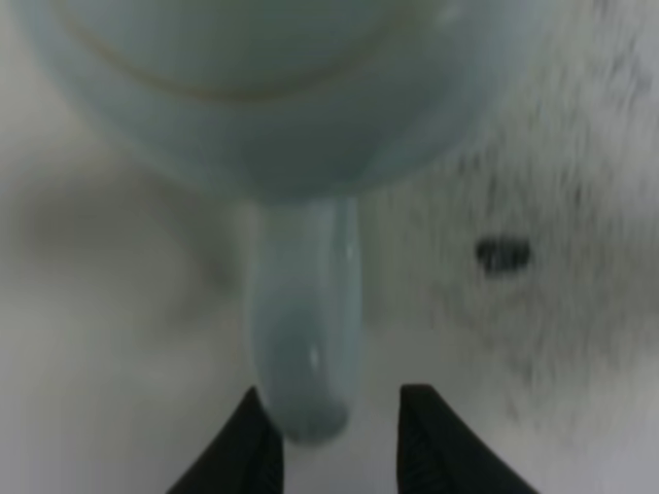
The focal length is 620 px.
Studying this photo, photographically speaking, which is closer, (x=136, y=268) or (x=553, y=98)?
(x=553, y=98)

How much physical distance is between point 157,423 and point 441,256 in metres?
0.08

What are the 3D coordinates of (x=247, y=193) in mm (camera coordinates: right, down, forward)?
(-19, -12, 145)

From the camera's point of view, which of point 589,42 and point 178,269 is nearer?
point 589,42

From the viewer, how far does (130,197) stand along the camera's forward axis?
152 mm

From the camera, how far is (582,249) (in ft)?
0.44

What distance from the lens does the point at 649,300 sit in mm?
134

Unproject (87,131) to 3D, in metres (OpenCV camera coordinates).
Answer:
(-0.058, -0.027, 0.152)

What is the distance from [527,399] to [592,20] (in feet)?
0.27

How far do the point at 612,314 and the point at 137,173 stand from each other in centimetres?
11.2

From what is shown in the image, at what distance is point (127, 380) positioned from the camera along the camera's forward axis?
15.8 cm

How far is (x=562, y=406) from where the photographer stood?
0.458 ft

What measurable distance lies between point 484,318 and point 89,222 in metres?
0.10

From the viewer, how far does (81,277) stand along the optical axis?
0.512 ft

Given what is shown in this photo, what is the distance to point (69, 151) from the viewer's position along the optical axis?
0.502ft

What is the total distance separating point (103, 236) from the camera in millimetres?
154

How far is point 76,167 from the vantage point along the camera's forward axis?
15.3 cm

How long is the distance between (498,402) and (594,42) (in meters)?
0.08

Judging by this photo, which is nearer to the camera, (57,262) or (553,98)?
(553,98)

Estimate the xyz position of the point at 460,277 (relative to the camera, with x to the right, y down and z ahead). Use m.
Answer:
(0.030, 0.007, 0.140)
